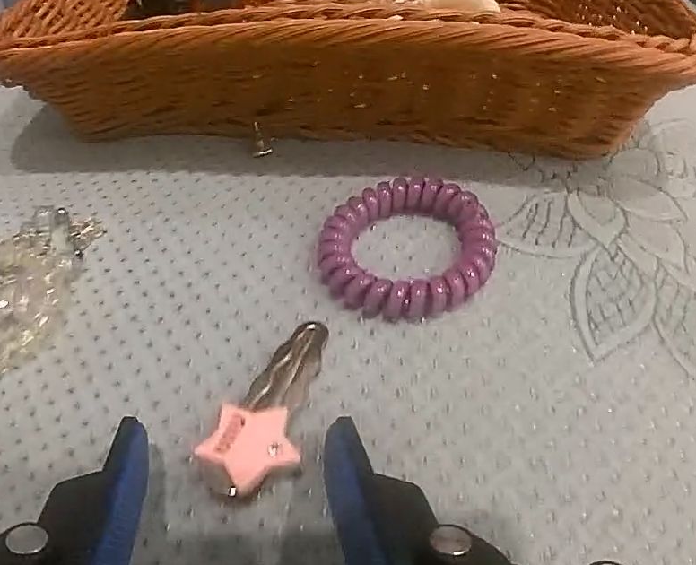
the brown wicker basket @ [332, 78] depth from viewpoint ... 17.5 centimeters
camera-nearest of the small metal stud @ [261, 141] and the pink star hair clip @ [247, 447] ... The pink star hair clip
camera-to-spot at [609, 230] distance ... 17.6 centimeters
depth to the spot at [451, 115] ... 19.0 centimeters
